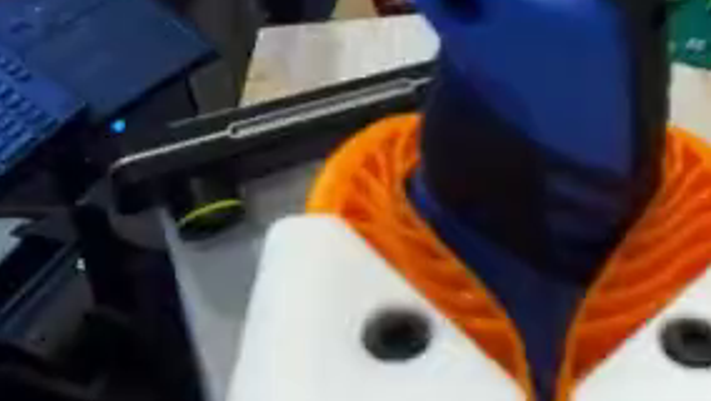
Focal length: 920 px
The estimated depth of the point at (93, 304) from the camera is 38 cm.
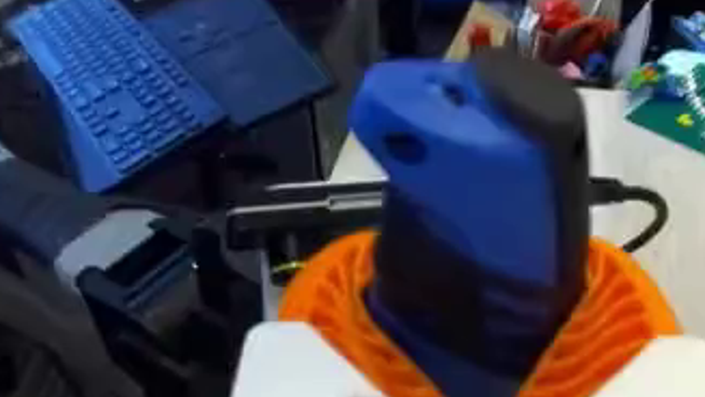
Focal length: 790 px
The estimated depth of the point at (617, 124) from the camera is 82 cm.
